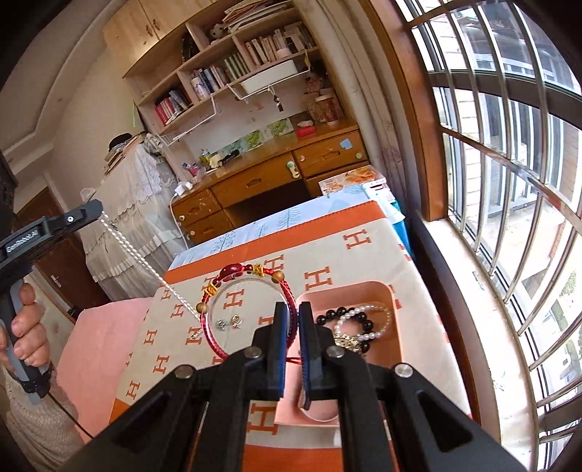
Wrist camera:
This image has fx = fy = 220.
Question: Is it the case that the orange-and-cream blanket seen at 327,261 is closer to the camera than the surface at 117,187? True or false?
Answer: true

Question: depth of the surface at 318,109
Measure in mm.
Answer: Estimated at 1151 millimeters.

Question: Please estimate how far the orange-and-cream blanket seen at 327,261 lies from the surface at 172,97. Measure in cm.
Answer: My estimate is 154.7 centimeters.

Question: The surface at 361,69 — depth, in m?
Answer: Looks like 0.660 meters.

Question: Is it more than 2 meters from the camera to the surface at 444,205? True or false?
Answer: false

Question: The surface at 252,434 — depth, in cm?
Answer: Depth: 20.9 centimeters.

